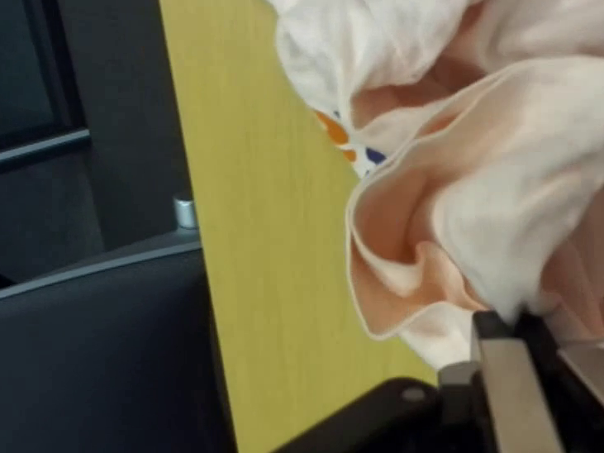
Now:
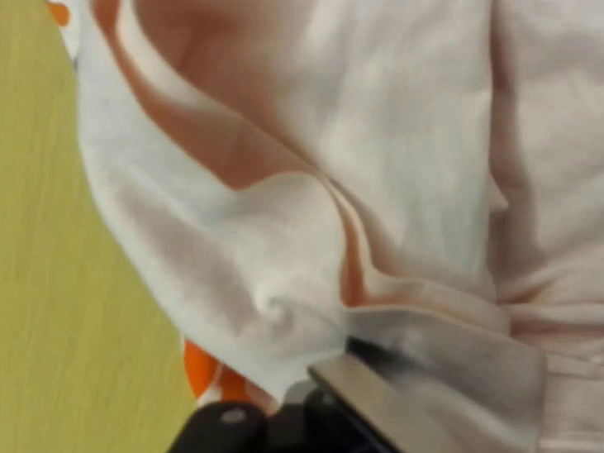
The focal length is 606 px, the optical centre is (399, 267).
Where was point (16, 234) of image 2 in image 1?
[333, 297]
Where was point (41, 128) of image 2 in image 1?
[339, 220]
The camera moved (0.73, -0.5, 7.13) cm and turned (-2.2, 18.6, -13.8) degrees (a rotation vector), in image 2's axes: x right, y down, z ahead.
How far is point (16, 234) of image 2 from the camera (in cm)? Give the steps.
Match in image 1: (333, 297)
Lens distortion: small
Corrected for the turn = (333, 297) rotated by (2.2, -18.6, 13.8) degrees = (118, 232)
Parallax in x = 118 − 16 = 102 px
Pixels from centre = 118 − 399 = -281 px
Depth = (focal length × move right − pixels from centre × move ahead) / parallax = (606 × 0.73 − (-281) × 7.13) / 102 = (442.38 − (-2003.53)) / 102 = 2445.91 / 102 = 24.0 cm
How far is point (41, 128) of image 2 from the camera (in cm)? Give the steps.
Match in image 1: (339, 220)
Lens distortion: small
Corrected for the turn = (339, 220) rotated by (2.2, -18.6, 13.8) degrees = (145, 152)
Parallax in x = 145 − 41 = 104 px
Pixels from centre = 145 − 399 = -254 px
Depth = (focal length × move right − pixels from centre × move ahead) / parallax = (606 × 0.73 − (-254) × 7.13) / 104 = (442.38 − (-1811.02)) / 104 = 2253.4 / 104 = 21.7 cm
